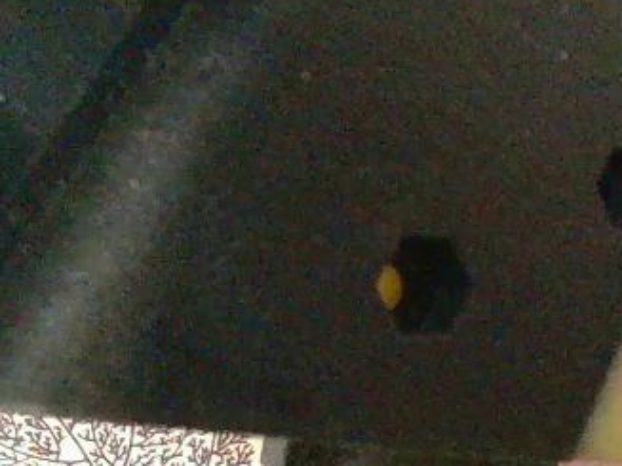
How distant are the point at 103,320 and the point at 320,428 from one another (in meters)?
0.012

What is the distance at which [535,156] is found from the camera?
1.74 inches

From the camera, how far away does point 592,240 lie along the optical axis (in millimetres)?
46

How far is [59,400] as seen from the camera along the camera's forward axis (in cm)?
3.5

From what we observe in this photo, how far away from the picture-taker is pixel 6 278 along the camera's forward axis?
3.9 centimetres

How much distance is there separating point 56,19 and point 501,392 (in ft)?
0.106

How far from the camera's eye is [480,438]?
4.2 centimetres

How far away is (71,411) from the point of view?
0.035 metres

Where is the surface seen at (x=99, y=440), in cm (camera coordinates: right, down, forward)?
(-4.2, 4.1, 15.0)

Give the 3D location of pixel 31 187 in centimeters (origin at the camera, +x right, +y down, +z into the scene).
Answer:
(-1.5, -0.2, 4.1)

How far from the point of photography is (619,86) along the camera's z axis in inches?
1.84

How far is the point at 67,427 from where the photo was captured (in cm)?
15.2

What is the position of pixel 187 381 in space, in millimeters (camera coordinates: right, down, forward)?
(-6, 7, 36)

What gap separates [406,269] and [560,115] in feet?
0.045

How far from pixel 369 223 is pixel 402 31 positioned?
0.035ft

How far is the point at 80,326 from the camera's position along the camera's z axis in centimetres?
3.6
